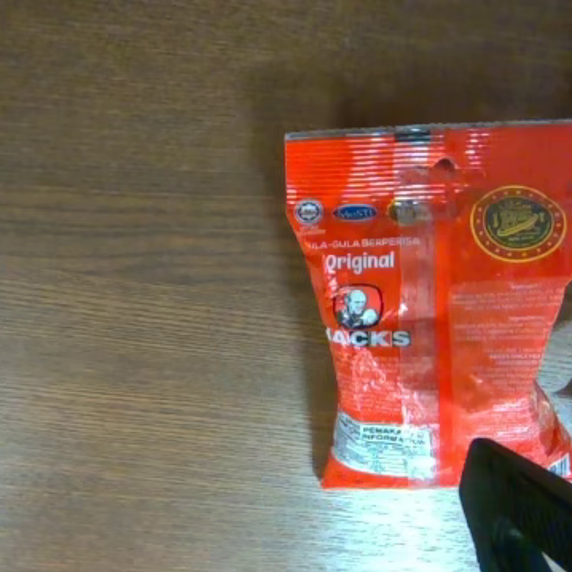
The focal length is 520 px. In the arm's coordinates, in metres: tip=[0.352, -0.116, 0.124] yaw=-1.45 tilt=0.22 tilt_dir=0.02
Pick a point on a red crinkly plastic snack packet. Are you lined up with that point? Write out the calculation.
Red crinkly plastic snack packet: at (453, 215)
Going straight down, the gripper lands at: (202, 294)
Offset right in the picture: about 0.085 m
Offset up in the picture: about 0.039 m
Picture right, in the arm's axes = (cos(yaw), sin(yaw)) = (cos(-1.45), sin(-1.45)) = (0.121, -0.993)
Picture up, in the arm's axes = (-sin(yaw), cos(yaw)) = (0.993, 0.121)
Move = offset right * picture right + offset up * picture up = 0.085 * (0.121, -0.993) + 0.039 * (0.993, 0.121) = (0.049, -0.080) m
Target = tip + move = (0.352, -0.116) + (0.049, -0.080) = (0.401, -0.196) m
Length of the move = sqrt(0.049^2 + (-0.080)^2) = 0.094 m
Lined up (within 0.02 m)? 0.094 >= 0.02, so no
